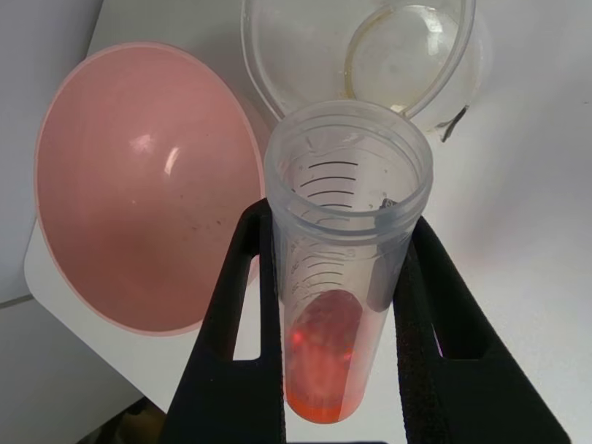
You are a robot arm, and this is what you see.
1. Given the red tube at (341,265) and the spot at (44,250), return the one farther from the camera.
The spot at (44,250)
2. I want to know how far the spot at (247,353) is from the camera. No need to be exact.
About 32 cm
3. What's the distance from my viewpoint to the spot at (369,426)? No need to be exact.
About 29 cm
